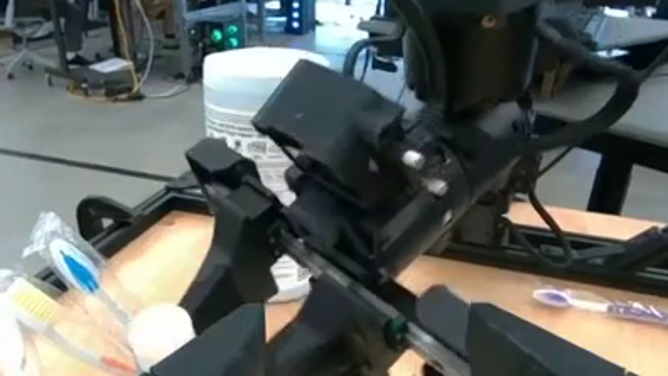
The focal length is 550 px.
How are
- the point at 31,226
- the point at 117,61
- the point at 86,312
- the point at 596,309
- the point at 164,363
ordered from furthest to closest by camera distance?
the point at 117,61
the point at 31,226
the point at 596,309
the point at 86,312
the point at 164,363

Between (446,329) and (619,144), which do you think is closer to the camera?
(446,329)

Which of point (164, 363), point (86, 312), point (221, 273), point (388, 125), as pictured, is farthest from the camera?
point (86, 312)

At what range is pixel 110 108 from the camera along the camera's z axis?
13.064ft

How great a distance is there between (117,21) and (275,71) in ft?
14.714

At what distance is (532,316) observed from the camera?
1.614 feet

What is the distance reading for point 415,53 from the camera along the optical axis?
0.231 meters

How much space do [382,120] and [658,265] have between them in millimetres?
483

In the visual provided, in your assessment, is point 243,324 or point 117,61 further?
point 117,61

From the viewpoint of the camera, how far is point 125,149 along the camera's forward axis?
127.12 inches

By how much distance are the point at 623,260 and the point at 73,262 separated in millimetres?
489

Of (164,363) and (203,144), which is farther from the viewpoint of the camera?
(203,144)

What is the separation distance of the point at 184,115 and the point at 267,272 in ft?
12.345

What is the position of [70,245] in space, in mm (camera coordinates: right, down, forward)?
(-129, 28, 260)

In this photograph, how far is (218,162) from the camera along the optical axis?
10.50 inches

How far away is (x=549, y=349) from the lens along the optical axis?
0.082m

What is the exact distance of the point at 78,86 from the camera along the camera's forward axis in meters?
4.435

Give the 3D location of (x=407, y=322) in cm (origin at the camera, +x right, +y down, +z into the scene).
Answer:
(2.7, 5.1, 20.5)

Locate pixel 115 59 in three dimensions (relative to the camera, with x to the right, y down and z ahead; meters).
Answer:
(-1.812, -1.056, 4.521)

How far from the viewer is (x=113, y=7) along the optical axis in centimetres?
433.4

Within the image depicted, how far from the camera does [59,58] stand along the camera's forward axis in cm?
433.6

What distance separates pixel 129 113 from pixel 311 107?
397.3cm

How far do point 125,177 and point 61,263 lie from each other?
9.088 feet
